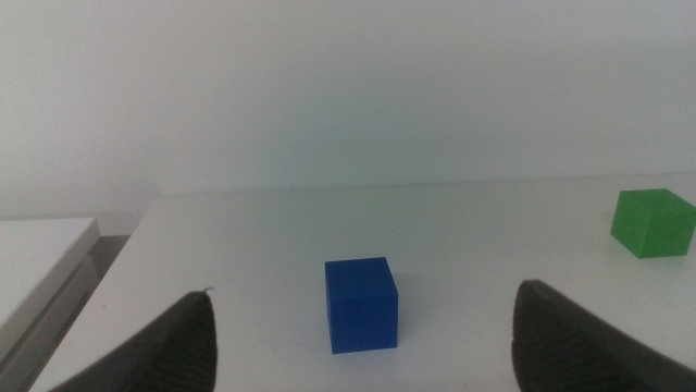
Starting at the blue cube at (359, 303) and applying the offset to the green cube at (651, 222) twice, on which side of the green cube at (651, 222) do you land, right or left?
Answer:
right
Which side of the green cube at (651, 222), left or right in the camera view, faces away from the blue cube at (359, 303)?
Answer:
right
